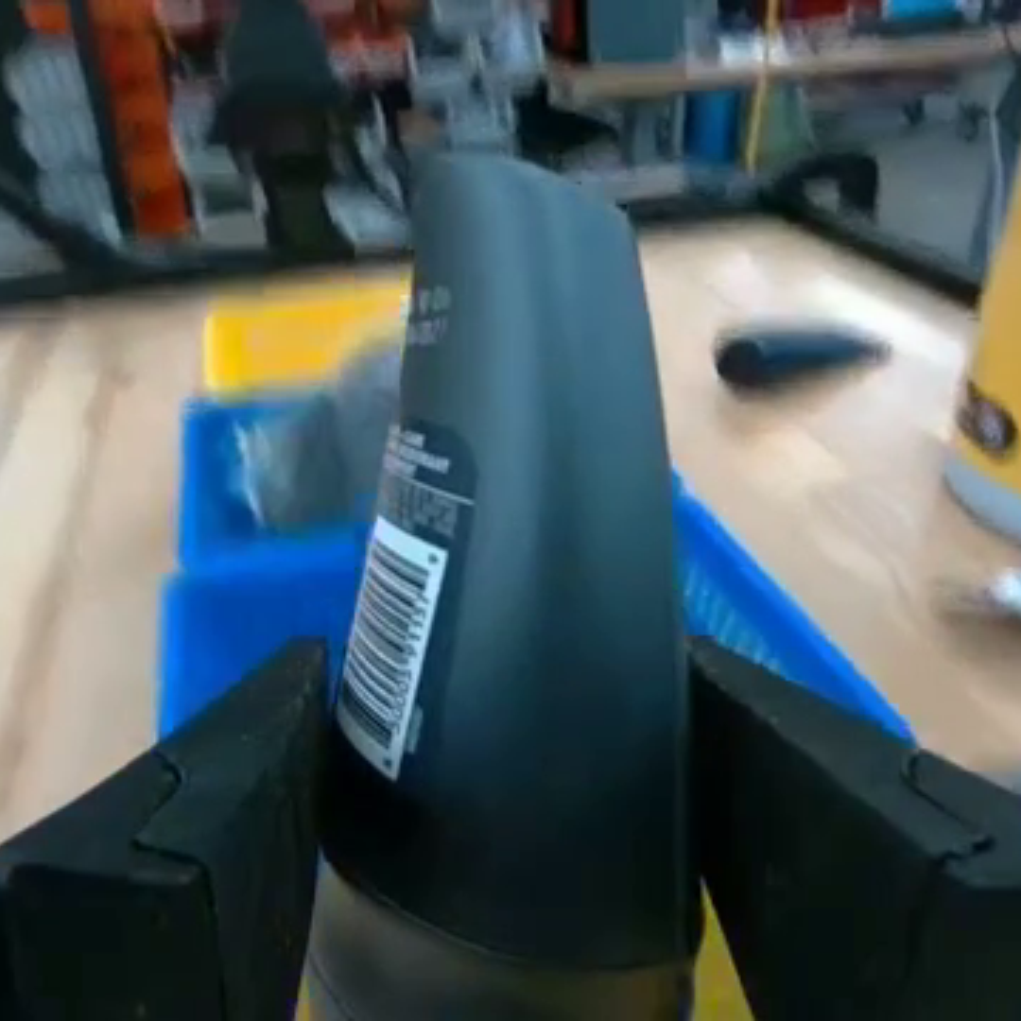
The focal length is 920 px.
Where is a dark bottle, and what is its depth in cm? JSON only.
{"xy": [509, 877], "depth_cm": 8.2}
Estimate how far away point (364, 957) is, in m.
0.090
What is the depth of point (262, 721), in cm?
8.0
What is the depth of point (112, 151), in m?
2.541
